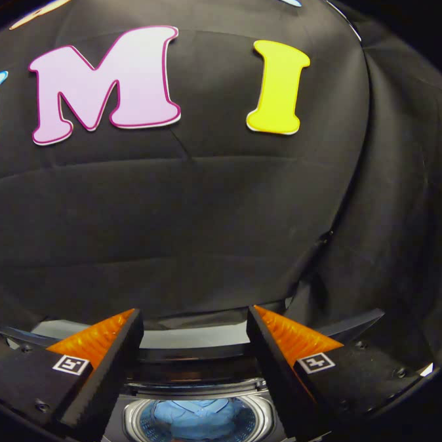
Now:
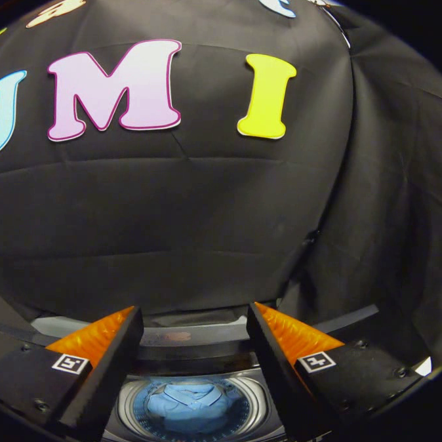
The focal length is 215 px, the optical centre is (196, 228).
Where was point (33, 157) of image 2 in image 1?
[19, 163]
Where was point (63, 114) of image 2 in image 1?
[47, 115]
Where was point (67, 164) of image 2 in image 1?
[56, 169]
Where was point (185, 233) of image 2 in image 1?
[190, 239]
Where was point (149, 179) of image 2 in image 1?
[148, 182]
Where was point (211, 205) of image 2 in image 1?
[217, 209]
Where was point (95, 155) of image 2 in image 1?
[85, 158]
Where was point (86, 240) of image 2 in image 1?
[83, 248]
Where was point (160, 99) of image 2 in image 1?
[156, 92]
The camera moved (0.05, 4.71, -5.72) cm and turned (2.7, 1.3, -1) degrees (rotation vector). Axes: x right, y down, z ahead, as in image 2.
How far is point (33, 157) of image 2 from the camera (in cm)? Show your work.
Match in image 1: (19, 163)
Lens distortion: too large to triangulate
Depth ≈ 44.1 cm
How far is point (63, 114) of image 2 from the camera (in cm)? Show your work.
Match in image 1: (47, 115)
Lens distortion: too large to triangulate
Depth ≈ 40.2 cm
